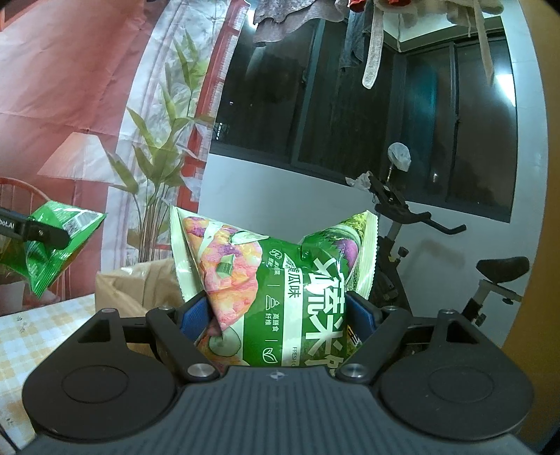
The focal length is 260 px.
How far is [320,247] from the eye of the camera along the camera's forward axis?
0.418 ft

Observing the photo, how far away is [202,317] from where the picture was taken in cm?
11.0

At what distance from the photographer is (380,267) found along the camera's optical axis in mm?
1263

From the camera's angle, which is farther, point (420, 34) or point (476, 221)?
point (420, 34)

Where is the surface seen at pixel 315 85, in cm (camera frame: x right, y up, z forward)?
(23.5, 91.6, 145.3)

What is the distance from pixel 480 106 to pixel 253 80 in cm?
137.1

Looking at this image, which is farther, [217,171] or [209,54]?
[217,171]

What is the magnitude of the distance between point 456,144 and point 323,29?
1.135 meters

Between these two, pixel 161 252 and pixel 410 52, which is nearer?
pixel 161 252

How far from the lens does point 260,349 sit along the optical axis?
0.354 feet

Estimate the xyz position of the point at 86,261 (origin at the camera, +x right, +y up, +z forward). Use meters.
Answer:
(-0.533, -0.083, 0.583)

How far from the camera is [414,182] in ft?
5.165

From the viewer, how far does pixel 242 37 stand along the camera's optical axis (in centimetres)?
119.9

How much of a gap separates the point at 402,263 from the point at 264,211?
33.64 inches

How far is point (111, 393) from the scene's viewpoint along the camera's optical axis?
40 mm

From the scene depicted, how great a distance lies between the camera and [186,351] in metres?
0.064

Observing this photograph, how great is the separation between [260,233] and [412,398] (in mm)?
1324

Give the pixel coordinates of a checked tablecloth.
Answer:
(39, 329)
